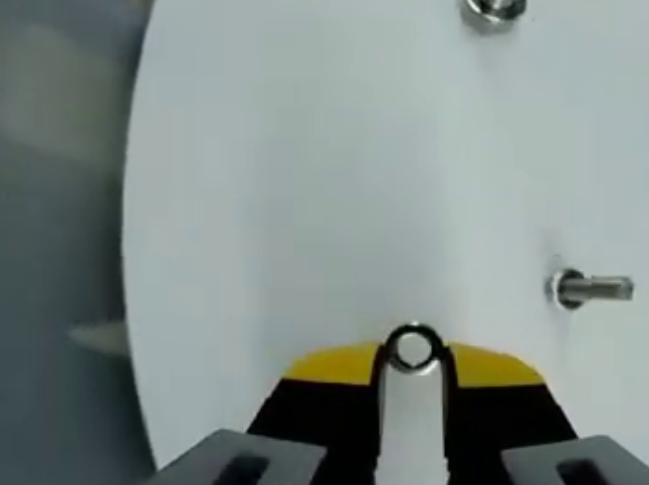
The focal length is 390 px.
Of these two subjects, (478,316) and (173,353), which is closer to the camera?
(478,316)

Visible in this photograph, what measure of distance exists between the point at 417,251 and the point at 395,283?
1.8 centimetres

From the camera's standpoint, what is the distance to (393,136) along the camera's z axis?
190 mm

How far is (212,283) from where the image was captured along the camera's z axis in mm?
201

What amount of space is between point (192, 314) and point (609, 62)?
0.909ft

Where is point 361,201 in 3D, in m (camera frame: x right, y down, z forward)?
(0.018, -0.020, 0.190)

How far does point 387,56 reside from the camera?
0.640 feet

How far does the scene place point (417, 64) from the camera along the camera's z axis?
19.1 centimetres

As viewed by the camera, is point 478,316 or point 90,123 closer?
point 478,316

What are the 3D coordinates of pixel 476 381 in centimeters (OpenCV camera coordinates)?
(3.5, 3.6, 8.8)

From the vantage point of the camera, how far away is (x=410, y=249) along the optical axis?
183 mm

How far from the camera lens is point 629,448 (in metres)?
0.147

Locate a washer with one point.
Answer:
(398,352)

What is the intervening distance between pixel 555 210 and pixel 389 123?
3.75 inches

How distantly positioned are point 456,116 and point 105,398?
26.4cm

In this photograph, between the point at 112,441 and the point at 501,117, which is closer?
the point at 501,117

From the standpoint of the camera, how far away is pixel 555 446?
0.182 ft

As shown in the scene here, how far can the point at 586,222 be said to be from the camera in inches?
6.52
